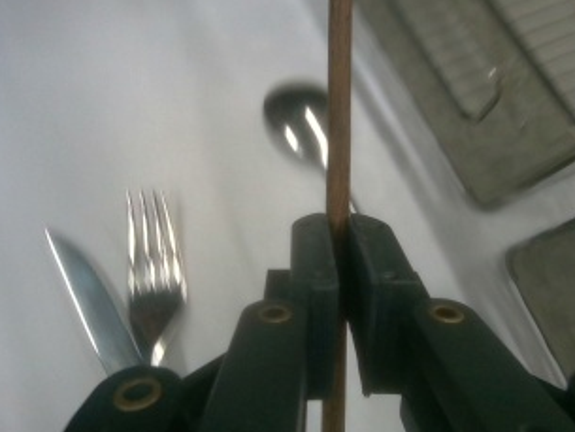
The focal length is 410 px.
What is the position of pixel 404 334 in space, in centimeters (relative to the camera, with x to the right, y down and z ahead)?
(2.0, 2.0, 7.0)

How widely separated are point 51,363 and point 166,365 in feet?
0.154

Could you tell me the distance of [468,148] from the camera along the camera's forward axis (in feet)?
0.594

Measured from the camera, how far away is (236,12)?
22.7 cm

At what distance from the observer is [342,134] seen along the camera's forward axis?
3.32 inches

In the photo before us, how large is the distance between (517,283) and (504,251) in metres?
0.016

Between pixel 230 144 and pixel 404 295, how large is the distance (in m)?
0.149

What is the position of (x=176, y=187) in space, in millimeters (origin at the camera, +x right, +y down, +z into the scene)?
(-52, -13, 195)

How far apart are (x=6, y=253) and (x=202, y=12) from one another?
0.511 ft

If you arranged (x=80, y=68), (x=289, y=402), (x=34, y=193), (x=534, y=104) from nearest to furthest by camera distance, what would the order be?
(x=289, y=402)
(x=534, y=104)
(x=34, y=193)
(x=80, y=68)

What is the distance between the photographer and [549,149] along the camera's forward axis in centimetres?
13.8

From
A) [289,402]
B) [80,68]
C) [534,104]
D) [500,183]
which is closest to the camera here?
[289,402]

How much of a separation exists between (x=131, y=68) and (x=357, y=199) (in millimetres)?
134

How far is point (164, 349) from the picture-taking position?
0.569 ft

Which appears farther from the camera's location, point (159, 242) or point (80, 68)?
point (80, 68)

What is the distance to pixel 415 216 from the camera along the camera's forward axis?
19.5 cm

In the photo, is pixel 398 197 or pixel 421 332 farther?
pixel 398 197

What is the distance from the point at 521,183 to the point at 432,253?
4.9 cm

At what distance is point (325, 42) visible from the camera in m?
0.223

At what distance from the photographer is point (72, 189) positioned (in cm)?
19.3

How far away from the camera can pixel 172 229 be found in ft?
0.618

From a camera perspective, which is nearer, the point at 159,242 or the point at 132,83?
the point at 159,242

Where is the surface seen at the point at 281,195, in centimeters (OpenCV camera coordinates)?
(-0.2, -1.0, 19.6)
